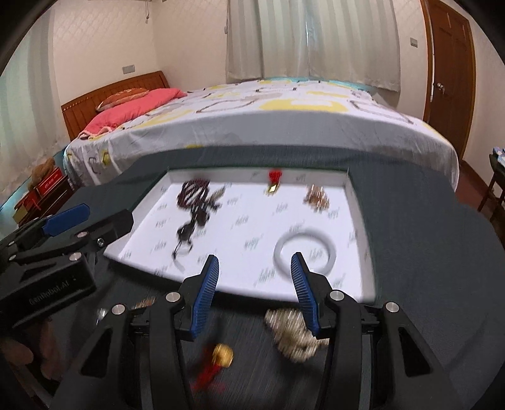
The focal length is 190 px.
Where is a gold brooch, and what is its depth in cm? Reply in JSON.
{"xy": [316, 199], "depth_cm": 26.3}
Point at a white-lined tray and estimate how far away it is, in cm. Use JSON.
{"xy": [353, 203], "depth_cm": 23.6}
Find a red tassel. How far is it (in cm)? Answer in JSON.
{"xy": [221, 356], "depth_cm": 12.7}
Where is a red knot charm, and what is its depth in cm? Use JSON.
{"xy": [275, 180], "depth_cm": 29.7}
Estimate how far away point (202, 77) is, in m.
1.63
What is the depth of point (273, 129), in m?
0.47
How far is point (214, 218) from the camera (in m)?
0.27
